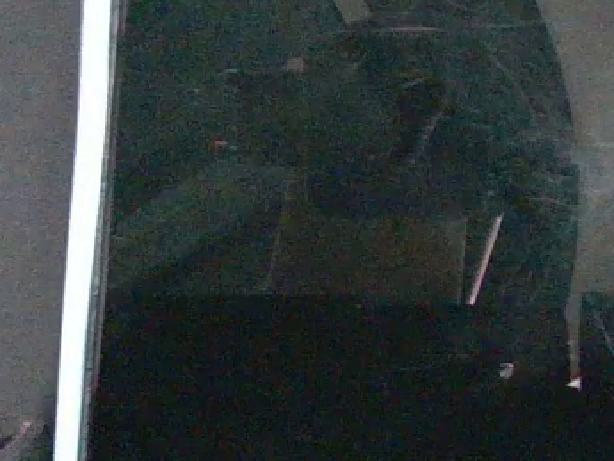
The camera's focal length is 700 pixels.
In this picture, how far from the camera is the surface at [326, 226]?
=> 9.2 cm
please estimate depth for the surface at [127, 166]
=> 9.2 cm
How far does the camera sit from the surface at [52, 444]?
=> 9.8 cm
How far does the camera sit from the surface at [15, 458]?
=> 8.9 cm
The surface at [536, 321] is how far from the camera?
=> 9.2 cm
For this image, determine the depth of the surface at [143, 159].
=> 9.2 cm
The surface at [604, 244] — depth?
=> 9.0 cm
